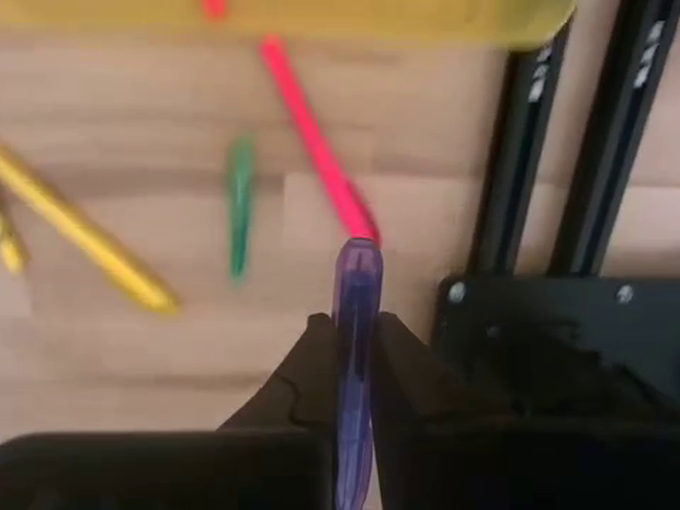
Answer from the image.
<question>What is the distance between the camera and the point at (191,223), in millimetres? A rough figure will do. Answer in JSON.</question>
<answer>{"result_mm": 261}</answer>
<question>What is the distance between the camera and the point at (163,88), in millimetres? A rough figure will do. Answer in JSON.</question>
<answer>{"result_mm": 233}</answer>
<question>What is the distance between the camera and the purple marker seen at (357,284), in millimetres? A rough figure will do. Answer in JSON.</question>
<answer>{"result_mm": 102}</answer>
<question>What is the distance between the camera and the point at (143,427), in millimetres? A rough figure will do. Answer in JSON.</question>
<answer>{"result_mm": 307}</answer>
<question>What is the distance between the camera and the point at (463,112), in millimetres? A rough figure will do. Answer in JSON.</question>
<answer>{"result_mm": 261}</answer>
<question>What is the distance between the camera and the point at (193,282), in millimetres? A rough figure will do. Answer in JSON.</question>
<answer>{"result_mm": 274}</answer>
